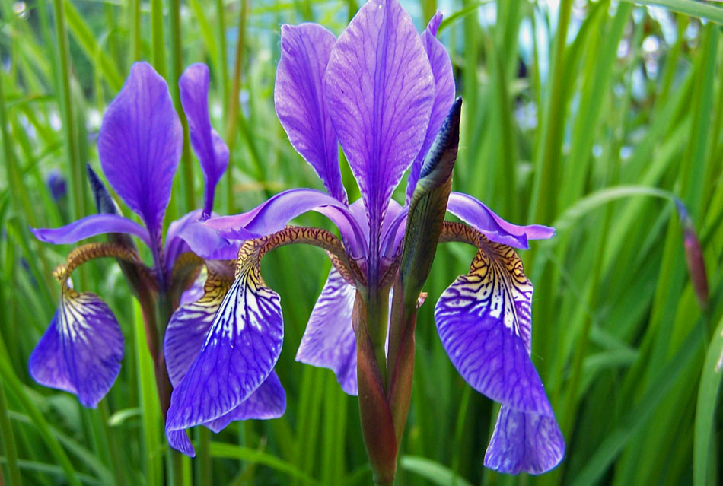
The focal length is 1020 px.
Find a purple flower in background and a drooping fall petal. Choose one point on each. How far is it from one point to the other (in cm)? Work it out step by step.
Purple flower in background: pixel (148, 196), depth ≈ 28.5 cm
Drooping fall petal: pixel (332, 332), depth ≈ 26.5 cm
Offset in the image plane ≈ 6.3 cm
Depth offset = 28.5 - 26.5 = 2.0 cm
Straight-line distance = √(offset in the image plane² + depth offset²) = √(6.3² + 2.0²) = 6.6 cm
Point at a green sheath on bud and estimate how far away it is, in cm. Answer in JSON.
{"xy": [428, 208], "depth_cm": 21.1}
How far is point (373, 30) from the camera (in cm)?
22.1
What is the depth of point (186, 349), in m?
0.249
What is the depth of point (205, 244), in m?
0.246
